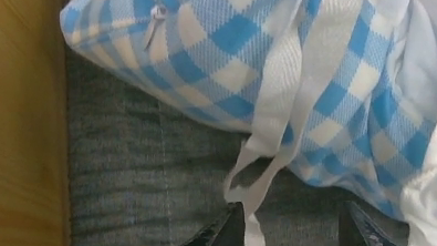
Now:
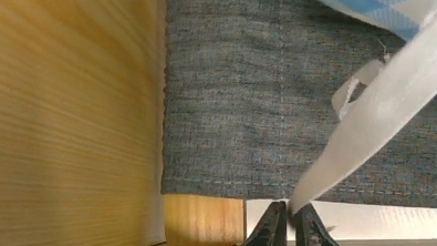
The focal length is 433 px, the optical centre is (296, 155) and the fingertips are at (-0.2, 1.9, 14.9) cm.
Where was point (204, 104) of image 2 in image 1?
[105, 245]
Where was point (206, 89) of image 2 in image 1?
[106, 232]
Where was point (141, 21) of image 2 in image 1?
[46, 190]
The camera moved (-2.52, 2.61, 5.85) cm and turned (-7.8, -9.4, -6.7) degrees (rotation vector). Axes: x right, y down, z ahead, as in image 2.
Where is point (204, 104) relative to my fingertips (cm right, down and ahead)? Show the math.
Match in image 1: (105, 245)
Lens distortion: small
Corrected for the turn = (105, 245) rotated by (7.8, 9.4, 6.7) degrees = (182, 164)
Shift in y = 164 - 104 = 60 px
Pixels from centre = 164 - 155 = 9 px
Depth = (focal length * move down - pixels from centre * move ahead) / shift = (433 * 2.61 - 9 * 5.85) / 60 = (1130.13 - 52.65) / 60 = 1077.48 / 60 = 18.0 cm
Right of the camera = (x - centre x) * depth / focal length = (204 - 296) * 18.0 / 433 = -3.8 cm
Down from the camera = (y - centre y) * depth / focal length = (104 - 155) * 18.0 / 433 = -2.1 cm
From the fingertips = (right, down, depth) - fingertips = (-3.8, -2.1, 18.0) - (-0.2, 1.9, 14.9) = (-3.6, -4.0, 3.1) cm
Between the fingers? no
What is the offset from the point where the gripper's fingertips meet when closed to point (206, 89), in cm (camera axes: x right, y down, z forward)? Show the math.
Match in image 1: (106, 232)
Lens distortion: small
Corrected for the turn = (106, 232) rotated by (7.8, 9.4, 6.7) degrees = (184, 153)
Shift in y = 153 - 89 = 64 px
Pixels from centre = 153 - 155 = -2 px
Depth = (focal length * move down - pixels from centre * move ahead) / shift = (433 * 2.61 - (-2) * 5.85) / 64 = (1130.13 - (-11.7)) / 64 = 1141.83 / 64 = 17.8 cm
Right of the camera = (x - centre x) * depth / focal length = (206 - 296) * 17.8 / 433 = -3.7 cm
Down from the camera = (y - centre y) * depth / focal length = (89 - 155) * 17.8 / 433 = -2.7 cm
From the fingertips = (right, down, depth) - fingertips = (-3.7, -2.7, 17.8) - (-0.2, 1.9, 14.9) = (-3.5, -4.6, 2.9) cm
Between the fingers? no
